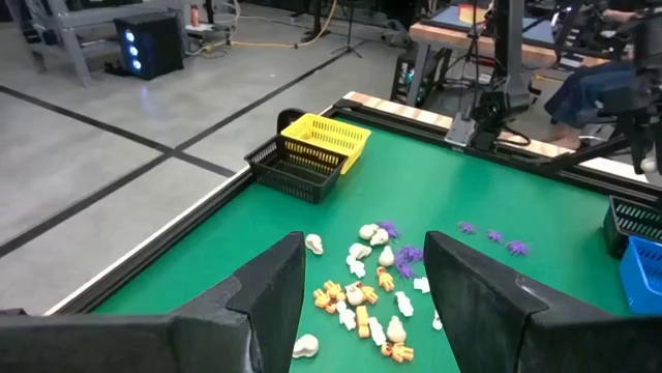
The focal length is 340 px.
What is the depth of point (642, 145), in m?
0.47
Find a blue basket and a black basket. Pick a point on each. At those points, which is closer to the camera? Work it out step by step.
Blue basket: pixel (635, 276), depth ≈ 44.4 cm
Black basket: pixel (300, 167), depth ≈ 63.6 cm
Compare the depths: 44.4 < 63.6
Closer: blue basket
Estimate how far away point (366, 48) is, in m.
4.21
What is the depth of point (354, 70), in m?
3.49
